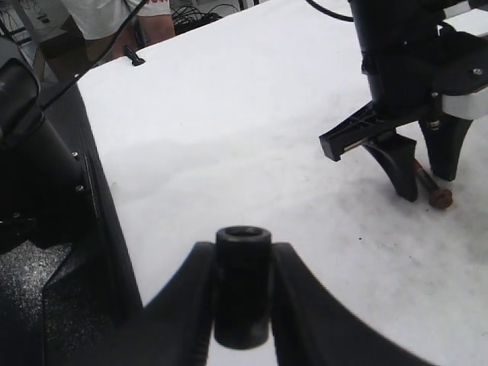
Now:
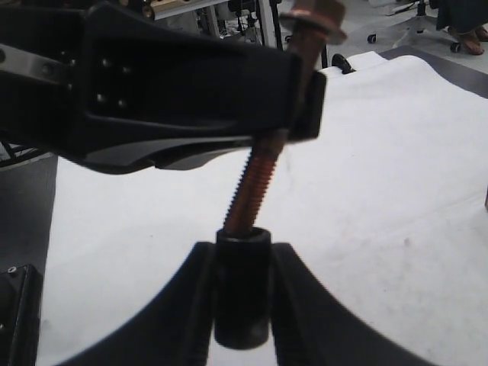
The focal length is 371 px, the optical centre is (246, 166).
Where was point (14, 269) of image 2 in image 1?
[76, 154]
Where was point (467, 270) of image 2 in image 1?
hidden
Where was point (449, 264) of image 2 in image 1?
hidden
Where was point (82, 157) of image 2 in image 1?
moved
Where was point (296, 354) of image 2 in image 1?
on the gripper
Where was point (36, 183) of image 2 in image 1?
[63, 100]
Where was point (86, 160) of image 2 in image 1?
moved
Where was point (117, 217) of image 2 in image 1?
[147, 115]
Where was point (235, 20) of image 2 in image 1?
out of view
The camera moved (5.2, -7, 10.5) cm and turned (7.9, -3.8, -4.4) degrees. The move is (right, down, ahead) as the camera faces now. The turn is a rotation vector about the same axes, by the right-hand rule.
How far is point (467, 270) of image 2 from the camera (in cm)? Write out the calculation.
In image 1: hidden, so can't triangulate
Depth ≈ 31.1 cm
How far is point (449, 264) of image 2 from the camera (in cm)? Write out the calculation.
In image 1: hidden, so can't triangulate
Depth ≈ 31.8 cm
